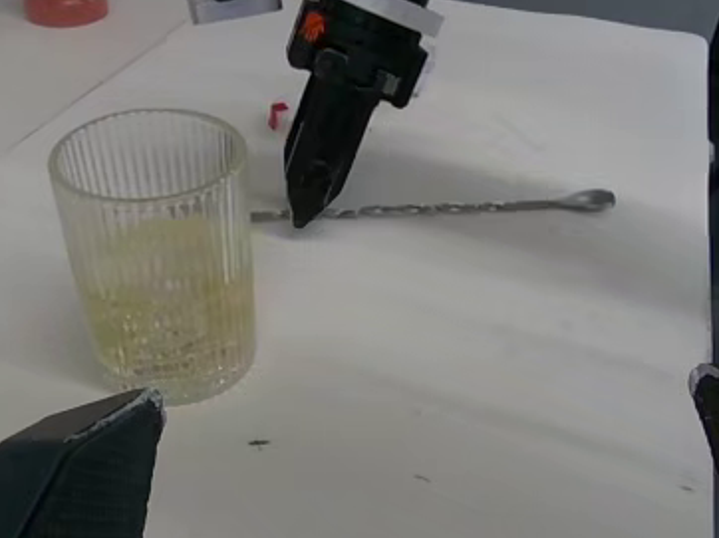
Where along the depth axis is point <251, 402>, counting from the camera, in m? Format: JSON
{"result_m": 0.307}
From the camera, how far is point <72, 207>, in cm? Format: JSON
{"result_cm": 26.6}
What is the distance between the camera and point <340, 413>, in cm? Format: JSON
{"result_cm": 30.4}
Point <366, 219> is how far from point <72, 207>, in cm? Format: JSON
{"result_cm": 17.9}
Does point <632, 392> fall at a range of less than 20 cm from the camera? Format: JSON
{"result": false}
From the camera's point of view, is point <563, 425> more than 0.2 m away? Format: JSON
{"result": true}
